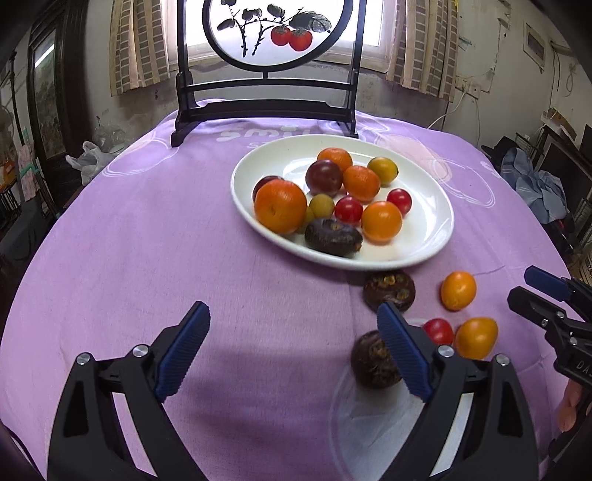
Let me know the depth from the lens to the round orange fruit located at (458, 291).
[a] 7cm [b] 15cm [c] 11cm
b
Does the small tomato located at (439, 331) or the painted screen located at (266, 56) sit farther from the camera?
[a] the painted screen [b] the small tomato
a
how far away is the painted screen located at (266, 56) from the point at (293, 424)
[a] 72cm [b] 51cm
b
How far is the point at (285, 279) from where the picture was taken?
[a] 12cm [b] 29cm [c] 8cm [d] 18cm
d
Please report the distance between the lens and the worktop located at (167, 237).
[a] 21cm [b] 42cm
a
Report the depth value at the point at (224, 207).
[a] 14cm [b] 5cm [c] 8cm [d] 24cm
d
